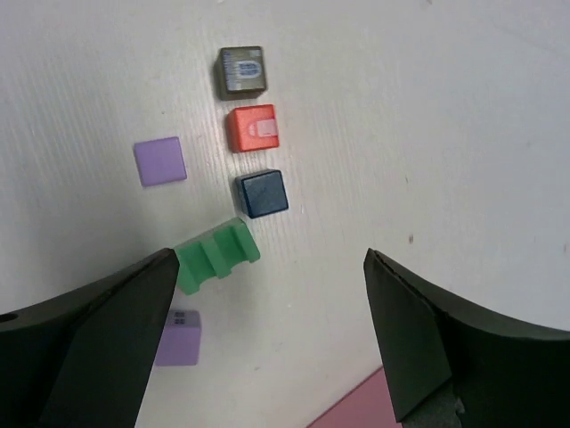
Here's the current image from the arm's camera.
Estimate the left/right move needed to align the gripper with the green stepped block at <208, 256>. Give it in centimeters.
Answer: 4.7 centimeters to the left
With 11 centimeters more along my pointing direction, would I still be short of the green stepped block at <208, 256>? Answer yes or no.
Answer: no
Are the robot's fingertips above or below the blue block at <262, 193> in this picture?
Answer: below
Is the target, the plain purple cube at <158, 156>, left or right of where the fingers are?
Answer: left
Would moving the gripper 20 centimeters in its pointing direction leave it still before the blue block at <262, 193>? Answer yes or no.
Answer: no
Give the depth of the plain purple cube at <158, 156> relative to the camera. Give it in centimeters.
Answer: 23.8 centimeters
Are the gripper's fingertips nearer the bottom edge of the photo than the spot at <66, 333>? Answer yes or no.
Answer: no
